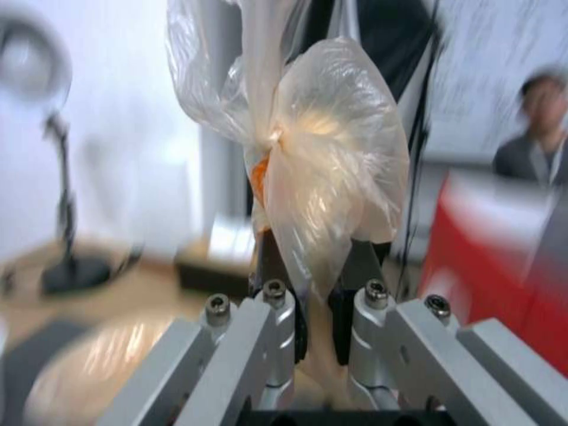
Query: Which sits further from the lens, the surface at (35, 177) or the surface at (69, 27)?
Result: The surface at (35, 177)
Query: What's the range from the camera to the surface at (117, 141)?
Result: 77.3 centimeters
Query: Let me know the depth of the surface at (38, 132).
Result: 86.2 centimeters
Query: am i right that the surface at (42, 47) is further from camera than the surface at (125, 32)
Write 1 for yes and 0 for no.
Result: 0
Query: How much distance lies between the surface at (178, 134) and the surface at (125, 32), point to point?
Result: 22.6 centimeters
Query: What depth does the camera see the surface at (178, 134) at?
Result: 70.8 centimeters
